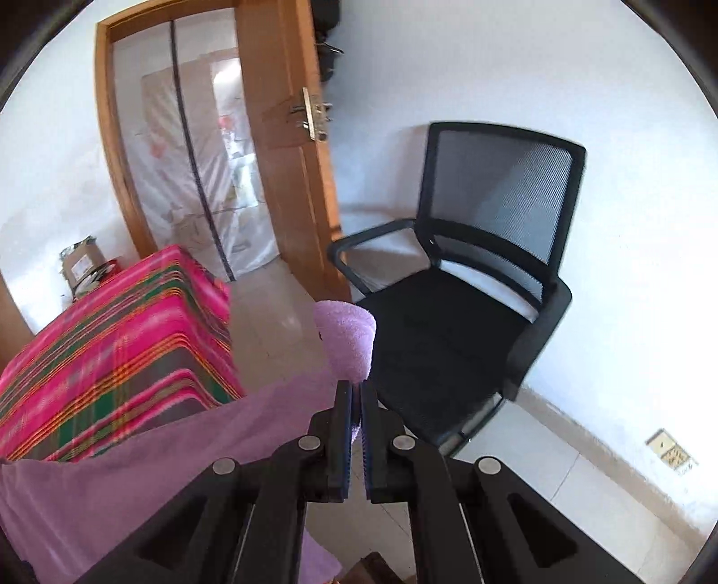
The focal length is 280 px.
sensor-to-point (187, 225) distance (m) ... 1.4
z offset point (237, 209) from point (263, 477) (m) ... 1.5
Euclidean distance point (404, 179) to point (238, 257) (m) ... 1.3
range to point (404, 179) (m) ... 0.9
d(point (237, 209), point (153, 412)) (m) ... 1.7
